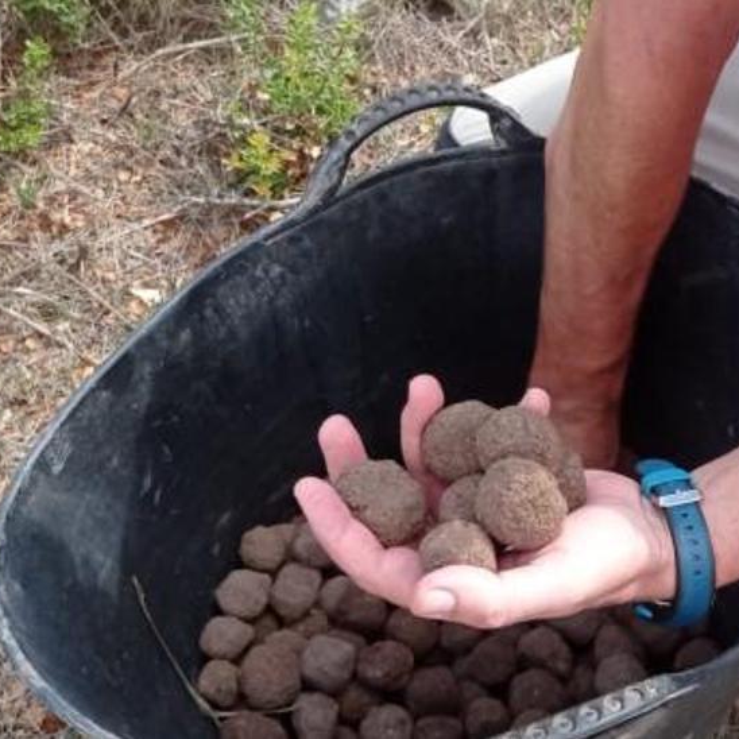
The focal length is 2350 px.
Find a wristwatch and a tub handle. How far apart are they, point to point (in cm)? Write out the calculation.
Wristwatch: pixel (685, 542), depth ≈ 109.1 cm
Tub handle: pixel (395, 112), depth ≈ 119.2 cm
Difference across the image ≈ 25.5 cm
Depth difference = 119.2 - 109.1 = 10.1 cm
Straight-line distance = √(difference across the image² + depth difference²) = √(25.5² + 10.1²) = 27.4 cm
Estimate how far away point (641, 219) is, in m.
1.22
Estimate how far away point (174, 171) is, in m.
1.60
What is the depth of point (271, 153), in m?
1.58
